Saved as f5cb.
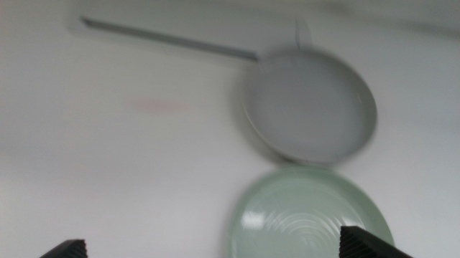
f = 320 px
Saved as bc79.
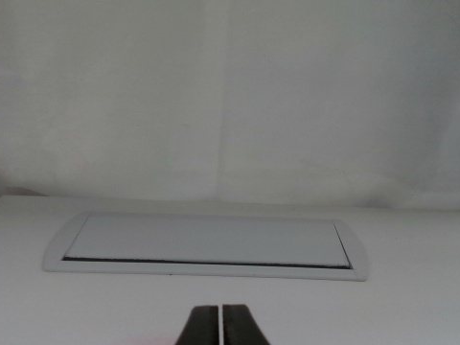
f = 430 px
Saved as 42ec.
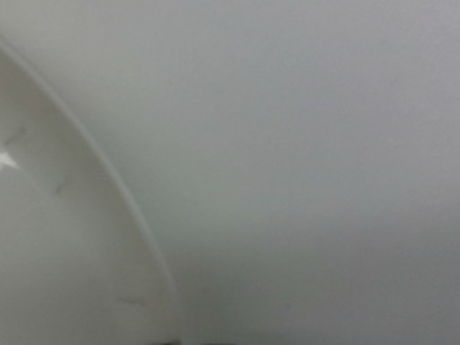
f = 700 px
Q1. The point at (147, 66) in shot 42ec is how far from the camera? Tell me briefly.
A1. Maybe 5.2 in.

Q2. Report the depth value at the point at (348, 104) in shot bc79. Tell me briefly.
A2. Roughly 20.4 in from the viewpoint.

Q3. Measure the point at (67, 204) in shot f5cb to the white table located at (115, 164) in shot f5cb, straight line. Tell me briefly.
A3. I get 2.4 in.

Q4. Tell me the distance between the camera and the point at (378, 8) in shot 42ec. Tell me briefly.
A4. I'd say 5.3 in.

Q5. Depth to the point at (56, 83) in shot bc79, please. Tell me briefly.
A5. About 20.1 in.

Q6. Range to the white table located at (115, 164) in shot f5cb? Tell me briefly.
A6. Approximately 13.9 in.

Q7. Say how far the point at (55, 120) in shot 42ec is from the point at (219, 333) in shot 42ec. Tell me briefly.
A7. ~2.0 in

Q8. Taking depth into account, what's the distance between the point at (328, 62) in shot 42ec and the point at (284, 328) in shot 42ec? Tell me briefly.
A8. That's roughly 2.0 in.

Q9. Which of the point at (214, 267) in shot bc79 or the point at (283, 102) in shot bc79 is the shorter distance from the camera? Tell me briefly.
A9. The point at (214, 267) in shot bc79 is closest.

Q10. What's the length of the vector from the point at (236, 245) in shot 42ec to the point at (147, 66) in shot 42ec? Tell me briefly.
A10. I get 1.5 in.

